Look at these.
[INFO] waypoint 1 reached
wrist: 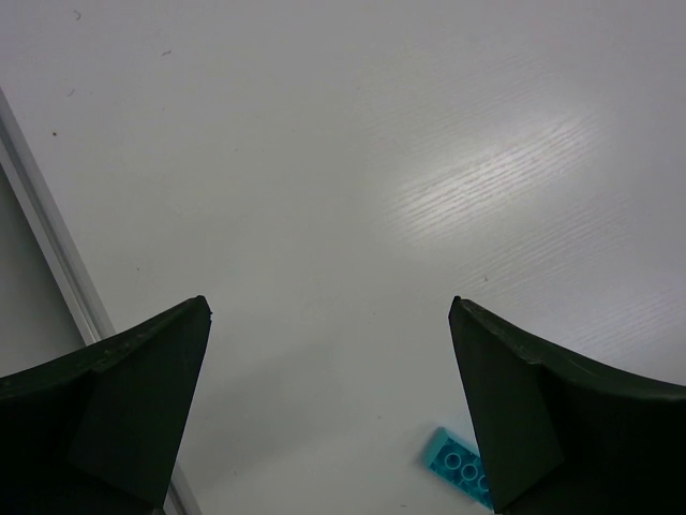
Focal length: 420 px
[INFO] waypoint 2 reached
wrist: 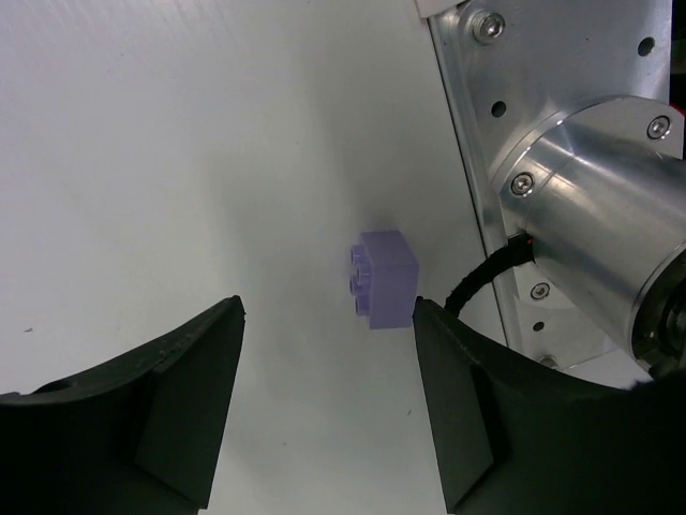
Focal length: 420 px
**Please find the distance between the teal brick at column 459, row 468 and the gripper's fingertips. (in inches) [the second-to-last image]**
10.1

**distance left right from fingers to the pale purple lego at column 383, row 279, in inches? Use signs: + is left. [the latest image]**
-0.9

